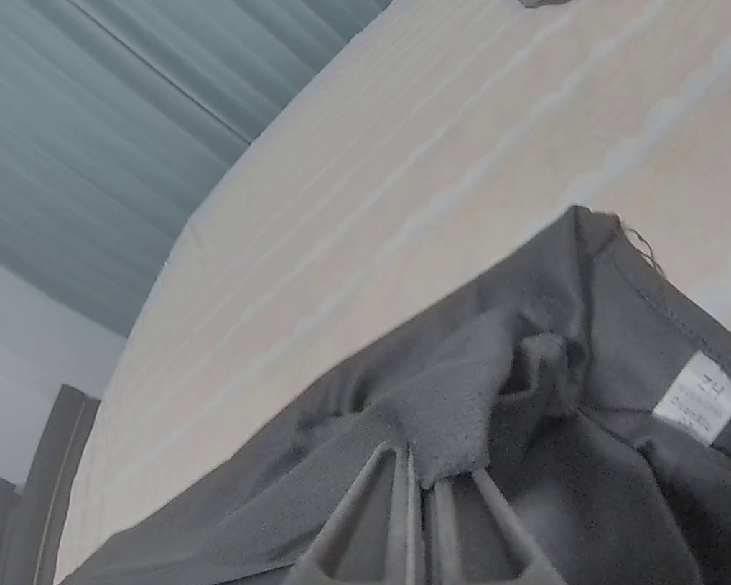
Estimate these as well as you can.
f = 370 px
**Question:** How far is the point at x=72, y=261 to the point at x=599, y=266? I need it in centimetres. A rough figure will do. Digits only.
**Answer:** 245

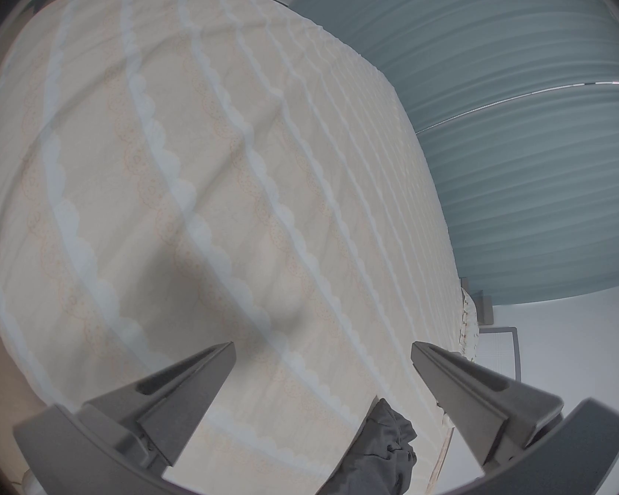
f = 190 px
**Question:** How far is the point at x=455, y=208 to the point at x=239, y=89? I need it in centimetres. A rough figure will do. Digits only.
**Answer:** 160

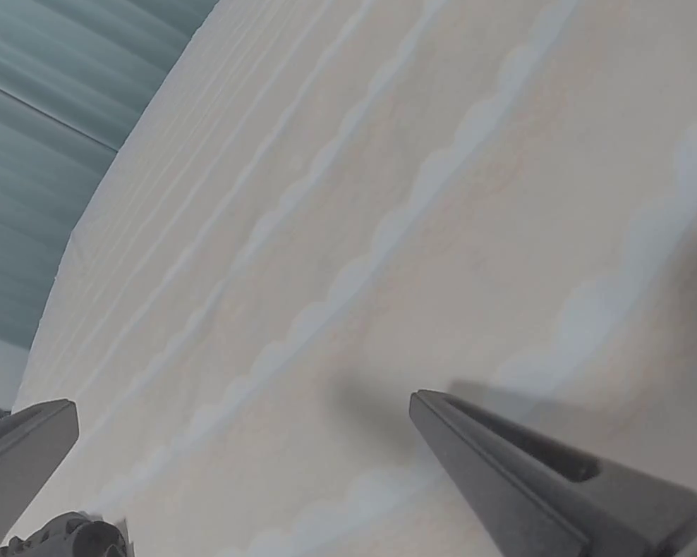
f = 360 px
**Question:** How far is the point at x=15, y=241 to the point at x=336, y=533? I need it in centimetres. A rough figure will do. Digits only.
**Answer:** 206

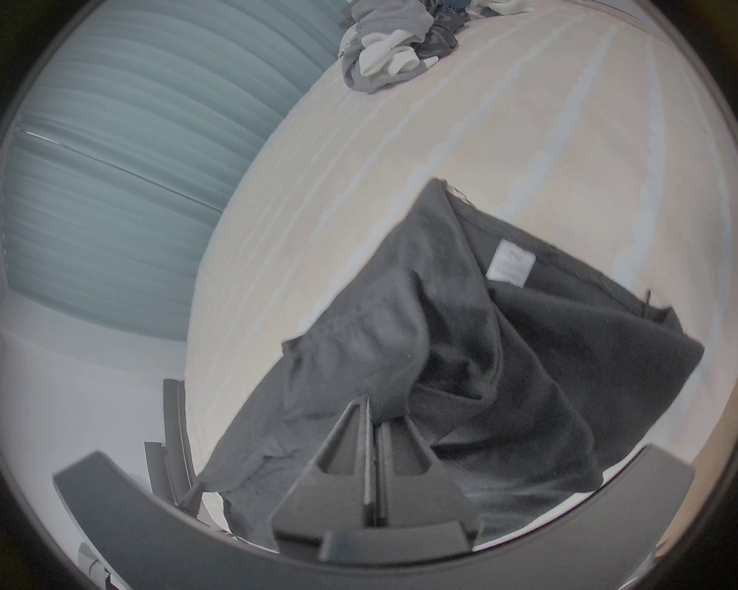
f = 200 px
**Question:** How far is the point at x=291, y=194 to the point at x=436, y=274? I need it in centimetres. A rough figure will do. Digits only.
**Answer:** 30

